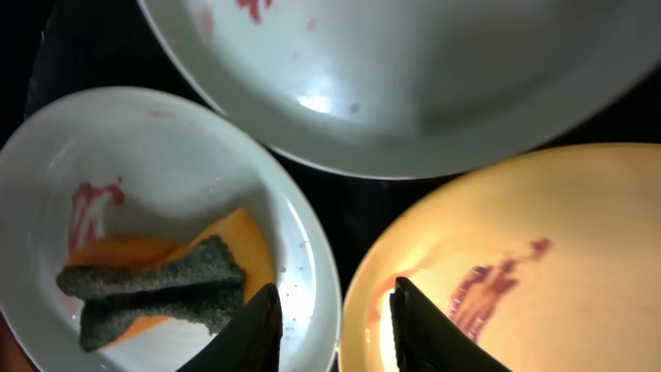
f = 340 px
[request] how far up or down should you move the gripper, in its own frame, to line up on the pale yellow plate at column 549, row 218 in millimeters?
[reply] 10mm up
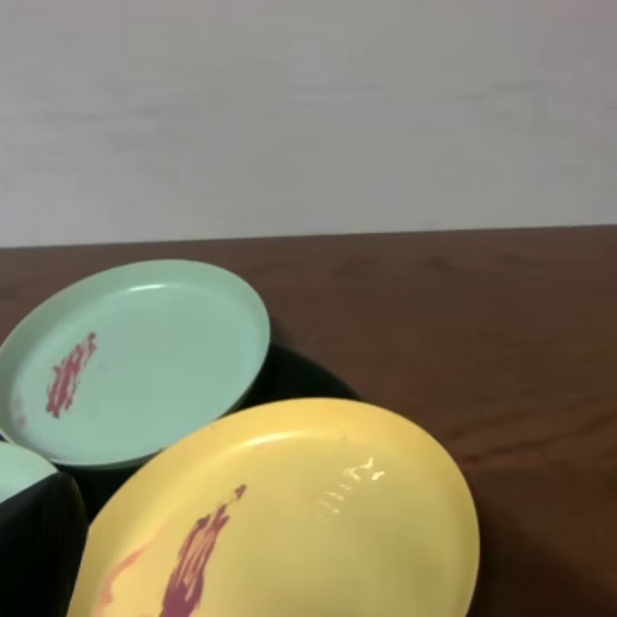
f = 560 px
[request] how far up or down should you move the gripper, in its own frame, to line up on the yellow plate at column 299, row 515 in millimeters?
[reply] 135mm down
